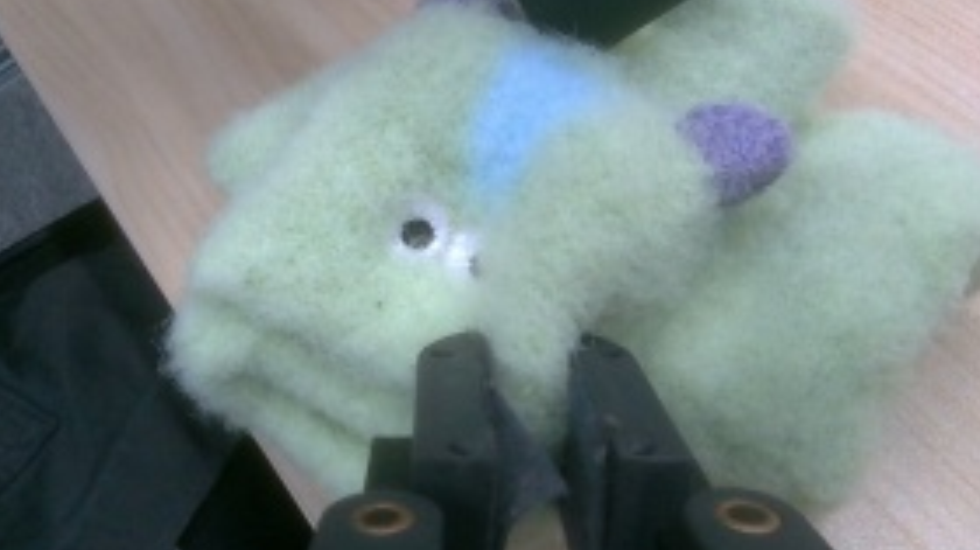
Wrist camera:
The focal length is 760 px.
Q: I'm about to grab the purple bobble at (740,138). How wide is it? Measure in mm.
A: About 10mm.
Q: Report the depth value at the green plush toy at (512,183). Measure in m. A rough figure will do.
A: About 0.10m.
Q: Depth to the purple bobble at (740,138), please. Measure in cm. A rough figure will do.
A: About 10cm.
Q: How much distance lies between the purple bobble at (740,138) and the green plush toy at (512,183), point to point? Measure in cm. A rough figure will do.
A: About 3cm.
